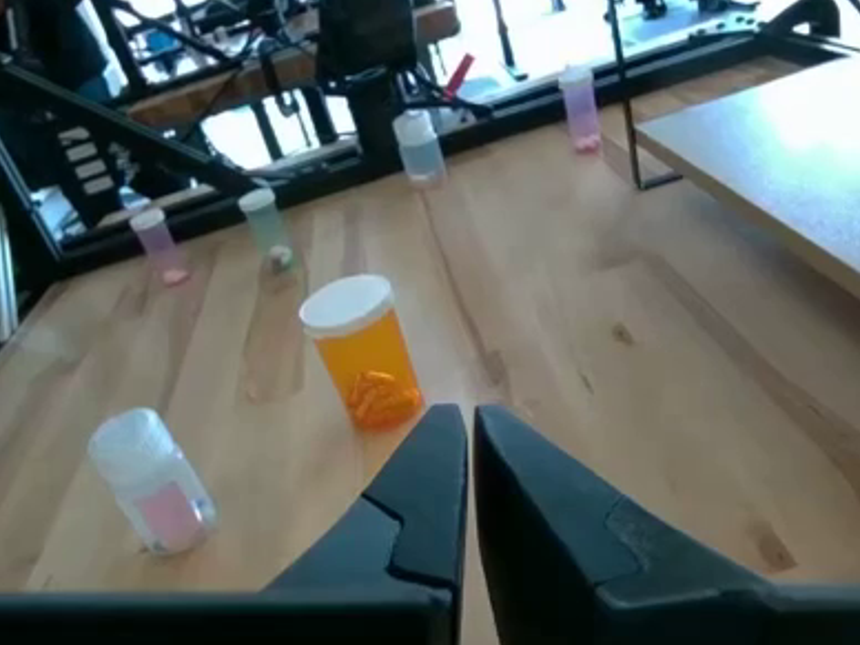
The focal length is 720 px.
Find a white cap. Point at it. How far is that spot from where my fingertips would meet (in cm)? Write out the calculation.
Where the fingertips would meet: at (482, 450), depth ≈ 10.9 cm
White cap: at (351, 302), depth ≈ 33.9 cm
Ahead = object depth − fingertip depth = 33.9 − 10.9 = 23.0 cm
Right of the fingertips ≈ -3.9 cm
Down from the fingertips ≈ -3.0 cm
Distance = √(ahead² + right² + down²) = √(23.0² + (-3.9)² + (-3.0)²) = 23.5 cm
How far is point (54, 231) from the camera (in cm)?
70.4
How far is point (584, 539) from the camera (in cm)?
6.6
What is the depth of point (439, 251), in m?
0.51
